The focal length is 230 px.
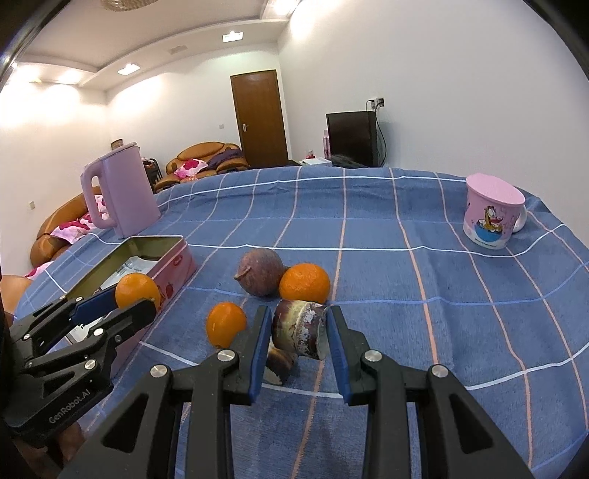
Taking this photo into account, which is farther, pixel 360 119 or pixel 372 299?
pixel 360 119

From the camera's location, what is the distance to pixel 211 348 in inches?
6.81

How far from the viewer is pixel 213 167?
3.257m

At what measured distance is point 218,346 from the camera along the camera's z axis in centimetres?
16.4

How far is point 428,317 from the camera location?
6.43 inches

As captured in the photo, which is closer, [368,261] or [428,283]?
[428,283]

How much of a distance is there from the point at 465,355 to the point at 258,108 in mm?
4608

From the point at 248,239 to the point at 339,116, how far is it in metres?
1.800

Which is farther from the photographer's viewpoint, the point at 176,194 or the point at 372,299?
the point at 176,194

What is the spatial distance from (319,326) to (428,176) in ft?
1.201

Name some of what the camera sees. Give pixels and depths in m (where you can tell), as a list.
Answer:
- purple round fruit (260, 271): 0.201 m
- pink cartoon mug (492, 211)
- checked blue tablecloth (368, 228): 0.320 m

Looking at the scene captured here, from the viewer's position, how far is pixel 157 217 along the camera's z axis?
50.4cm

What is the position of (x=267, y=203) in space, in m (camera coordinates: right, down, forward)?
(-0.051, -0.069, 0.422)

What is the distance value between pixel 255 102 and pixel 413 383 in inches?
182.63

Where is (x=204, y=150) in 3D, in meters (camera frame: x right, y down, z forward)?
(-1.582, -1.590, 3.565)

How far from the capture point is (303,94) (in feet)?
9.240

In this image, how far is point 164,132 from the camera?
135.69 inches

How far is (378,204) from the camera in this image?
0.363m
